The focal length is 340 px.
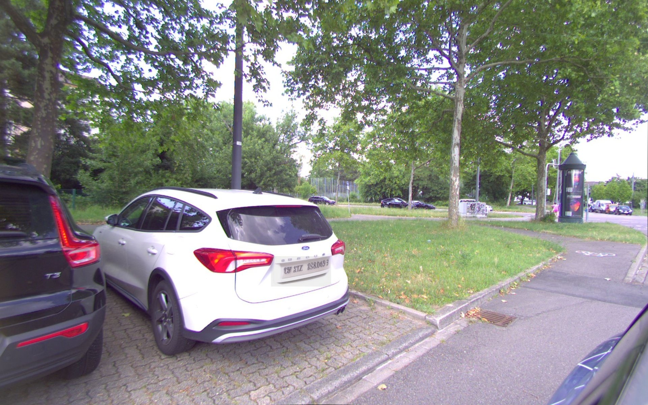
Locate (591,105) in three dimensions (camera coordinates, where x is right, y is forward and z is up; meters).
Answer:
(10.84, 13.34, 3.57)

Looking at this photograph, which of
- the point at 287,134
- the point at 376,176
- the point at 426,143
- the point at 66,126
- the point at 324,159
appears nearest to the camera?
the point at 66,126

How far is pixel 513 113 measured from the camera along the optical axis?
1665 cm

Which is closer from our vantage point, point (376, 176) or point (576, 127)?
point (576, 127)

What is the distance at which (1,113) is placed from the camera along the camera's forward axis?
17.4 m

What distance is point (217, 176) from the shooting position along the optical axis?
79.6 feet

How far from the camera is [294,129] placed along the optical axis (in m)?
26.6

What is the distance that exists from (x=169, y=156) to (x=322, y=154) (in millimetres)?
21642

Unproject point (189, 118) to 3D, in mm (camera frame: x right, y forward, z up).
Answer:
(-4554, 11751, 2700)

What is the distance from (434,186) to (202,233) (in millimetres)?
63348

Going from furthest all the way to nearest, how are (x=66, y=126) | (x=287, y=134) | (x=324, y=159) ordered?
1. (x=324, y=159)
2. (x=287, y=134)
3. (x=66, y=126)

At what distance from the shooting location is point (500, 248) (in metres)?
8.56

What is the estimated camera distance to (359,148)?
43.7 meters

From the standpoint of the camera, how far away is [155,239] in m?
3.41

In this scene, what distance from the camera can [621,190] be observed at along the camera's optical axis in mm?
66274

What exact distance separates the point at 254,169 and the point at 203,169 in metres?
4.47

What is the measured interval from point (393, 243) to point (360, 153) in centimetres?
3757

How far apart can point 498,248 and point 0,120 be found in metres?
23.0

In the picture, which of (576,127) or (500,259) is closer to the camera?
(500,259)

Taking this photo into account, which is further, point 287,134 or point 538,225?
point 287,134

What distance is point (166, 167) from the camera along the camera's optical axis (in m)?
22.6

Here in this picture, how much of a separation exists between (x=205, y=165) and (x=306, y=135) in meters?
8.51

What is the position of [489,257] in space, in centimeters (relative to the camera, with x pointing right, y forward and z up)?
(379, 747, -125)
